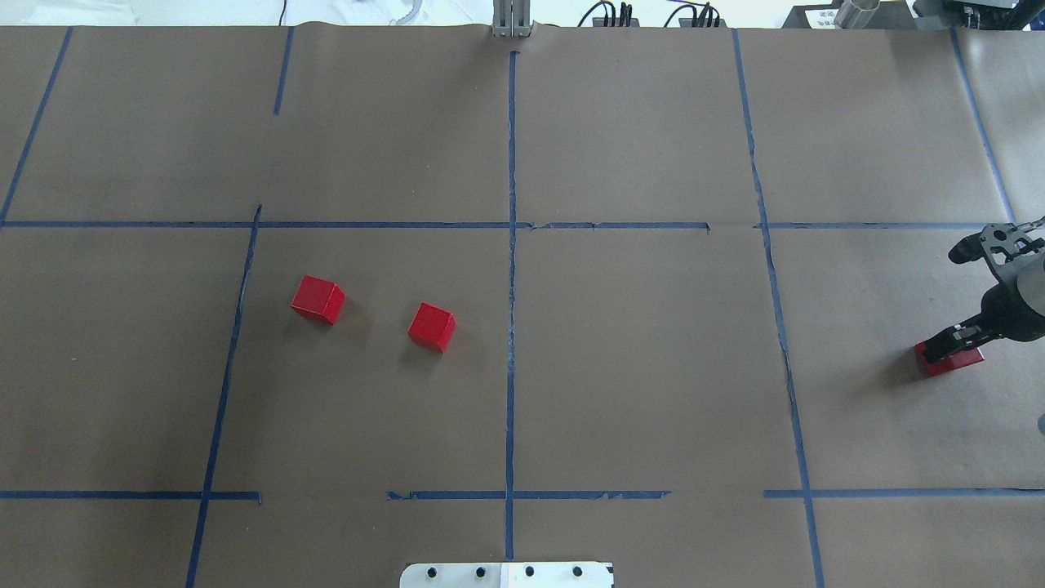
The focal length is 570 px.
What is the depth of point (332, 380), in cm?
81.0
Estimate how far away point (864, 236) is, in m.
0.895
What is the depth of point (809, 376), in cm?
81.7
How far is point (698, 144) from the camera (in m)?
0.954
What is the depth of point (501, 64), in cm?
101.2
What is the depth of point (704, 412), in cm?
79.7
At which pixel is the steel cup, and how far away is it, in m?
(851, 14), 1.075 m
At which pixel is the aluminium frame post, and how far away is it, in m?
(510, 18), 0.992 m
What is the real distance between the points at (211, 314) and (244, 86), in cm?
41.6
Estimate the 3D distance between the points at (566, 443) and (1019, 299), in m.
0.557
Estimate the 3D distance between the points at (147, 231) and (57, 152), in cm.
22.6
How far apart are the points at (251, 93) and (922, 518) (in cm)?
120.3
